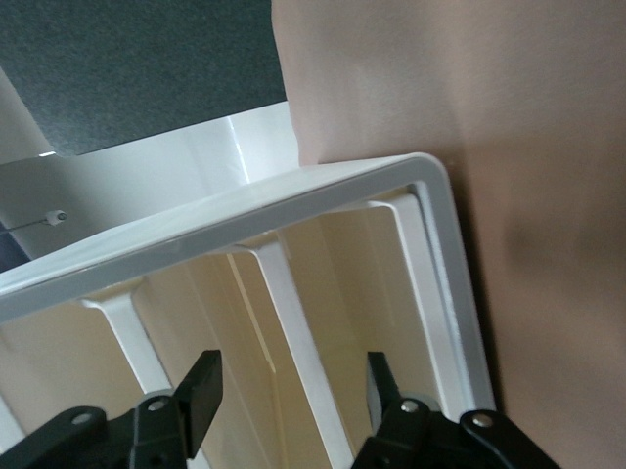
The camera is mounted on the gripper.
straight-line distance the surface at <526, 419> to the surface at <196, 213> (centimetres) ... 21.1
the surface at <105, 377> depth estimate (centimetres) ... 19.7
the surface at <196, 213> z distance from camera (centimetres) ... 23.6
